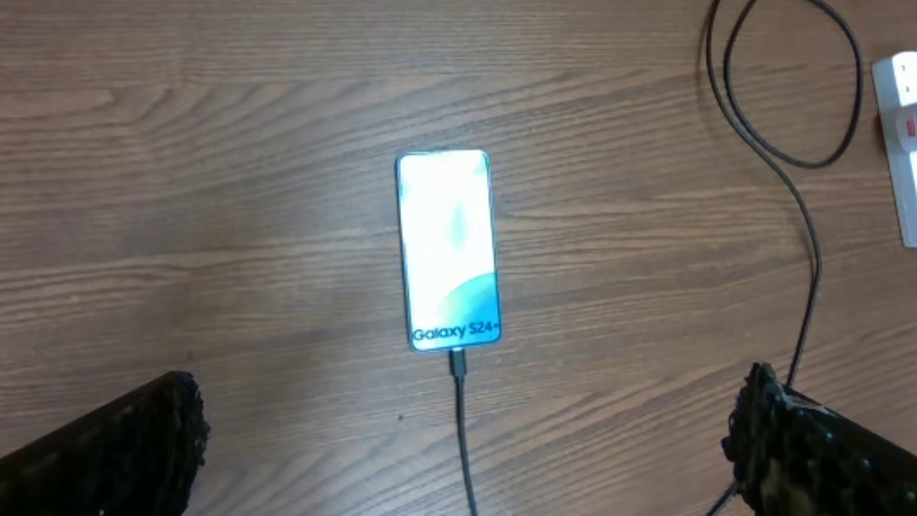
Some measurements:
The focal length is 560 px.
Ignoring left-right and up-down, how far ahead of the fingers along the gripper's pointing direction is the phone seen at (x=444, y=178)? Measure in mm. Use a full sentence.

The axial distance from the jaws to the phone is 348 millimeters.

Looking at this frame, should the TCP go left to align with the phone?

yep

